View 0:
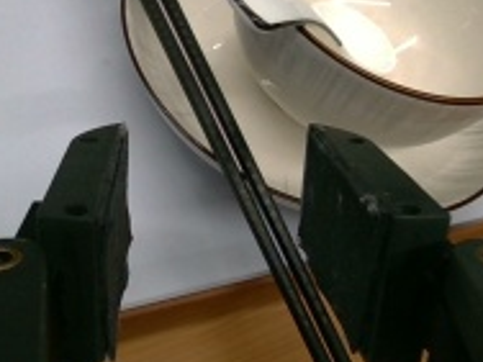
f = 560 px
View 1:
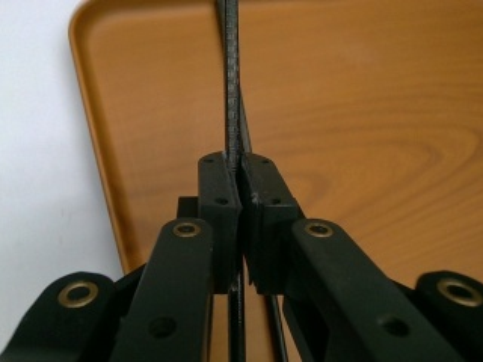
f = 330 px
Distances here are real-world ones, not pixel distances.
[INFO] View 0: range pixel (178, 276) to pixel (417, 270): 12.9 cm
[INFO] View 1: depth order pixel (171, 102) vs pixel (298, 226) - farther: pixel (171, 102)
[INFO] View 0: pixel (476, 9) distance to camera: 23.5 cm
